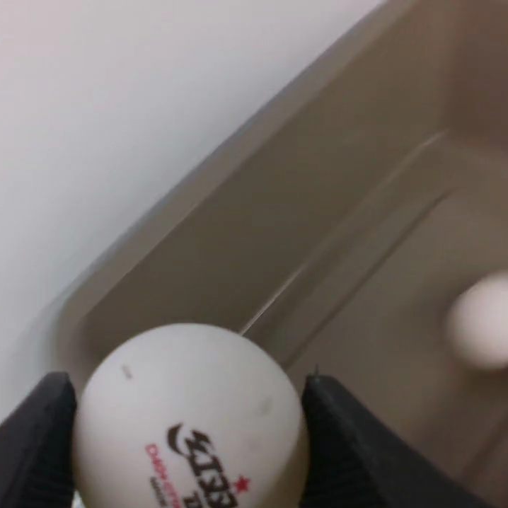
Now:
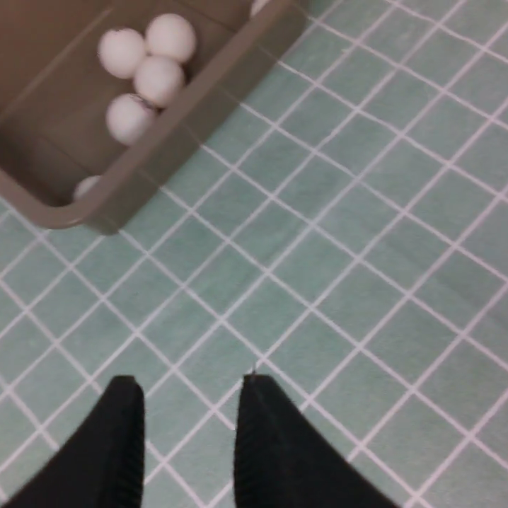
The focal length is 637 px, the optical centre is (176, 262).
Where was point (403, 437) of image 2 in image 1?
out of view
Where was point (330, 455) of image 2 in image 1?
on the gripper
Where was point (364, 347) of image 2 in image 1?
out of view
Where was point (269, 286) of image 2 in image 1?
out of view
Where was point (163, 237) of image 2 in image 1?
out of view
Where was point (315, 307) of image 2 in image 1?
out of view
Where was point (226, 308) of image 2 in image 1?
out of view
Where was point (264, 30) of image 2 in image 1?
out of view
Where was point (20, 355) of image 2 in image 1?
out of view
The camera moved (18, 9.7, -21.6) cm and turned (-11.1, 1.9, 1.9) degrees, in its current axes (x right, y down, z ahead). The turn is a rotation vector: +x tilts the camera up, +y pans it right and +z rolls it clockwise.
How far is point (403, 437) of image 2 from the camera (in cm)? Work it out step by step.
In image 1: out of view, so can't triangulate
Depth by eye ~ 38.3 cm
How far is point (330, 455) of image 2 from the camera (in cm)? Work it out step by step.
In image 1: it moves with the camera, so can't triangulate
Depth by eye ~ 8.7 cm
